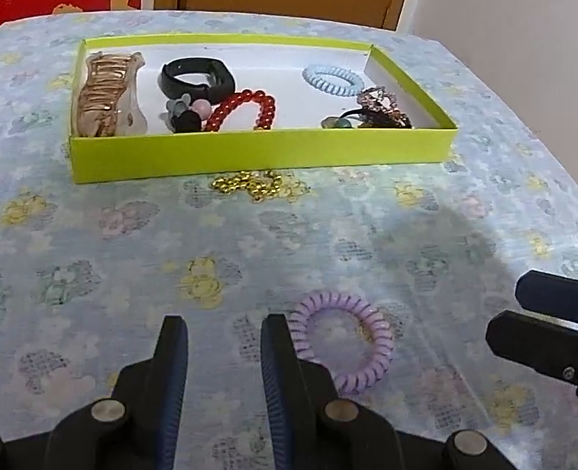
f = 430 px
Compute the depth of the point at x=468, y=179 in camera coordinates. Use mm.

324 millimeters

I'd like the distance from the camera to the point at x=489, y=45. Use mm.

1236 millimeters

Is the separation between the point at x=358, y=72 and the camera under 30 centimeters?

no

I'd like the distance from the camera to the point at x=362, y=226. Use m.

0.260 meters

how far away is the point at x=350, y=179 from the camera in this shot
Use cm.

28.9 centimeters

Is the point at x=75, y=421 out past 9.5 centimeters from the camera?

no

